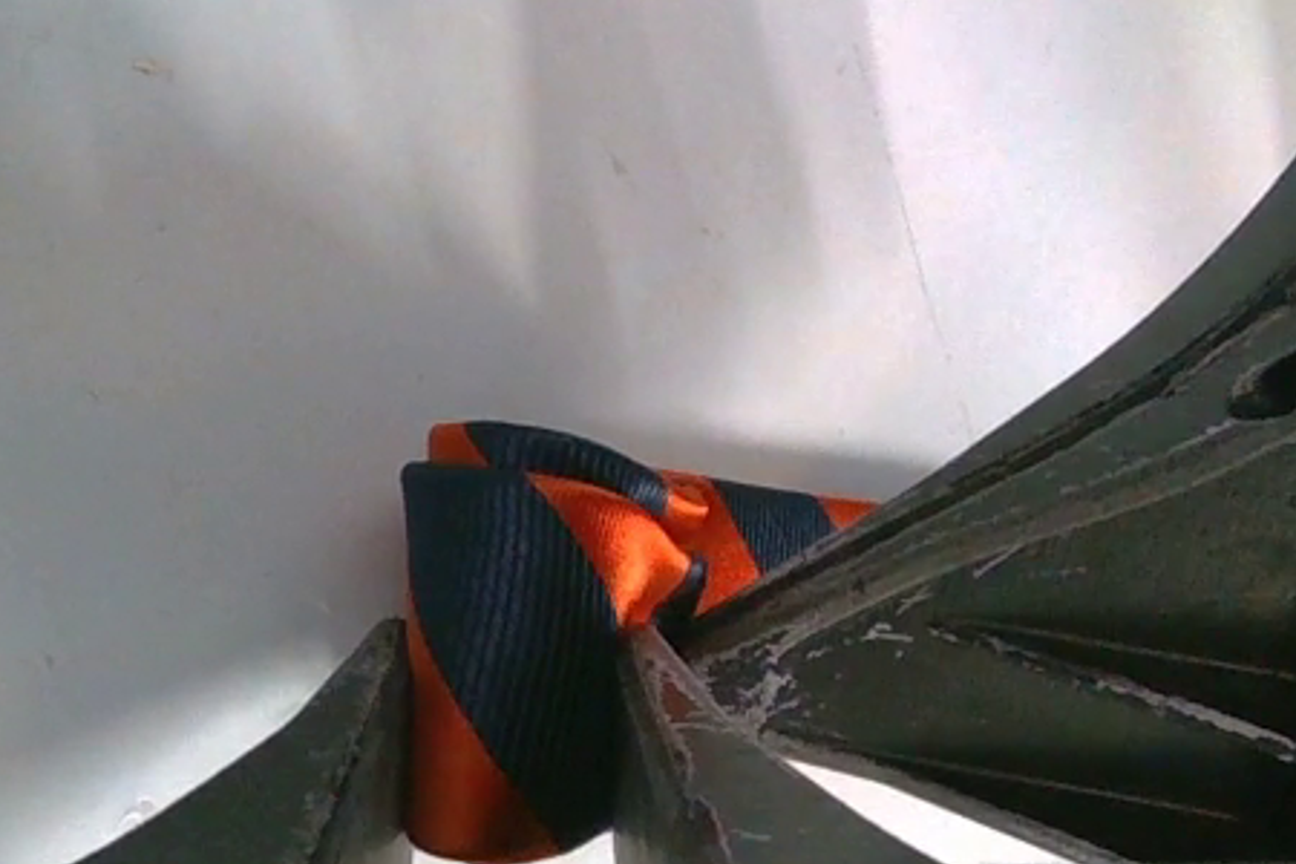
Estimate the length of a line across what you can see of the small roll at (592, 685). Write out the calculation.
Real size ≈ 4.4 cm
Opposite edges: (555, 854), (642, 463)
Size in pixels = sqrt((642 - 555)^2 + (854 - 463)^2) = 401 px
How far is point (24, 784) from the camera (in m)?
0.131
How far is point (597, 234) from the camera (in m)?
0.181
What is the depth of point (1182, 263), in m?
0.311
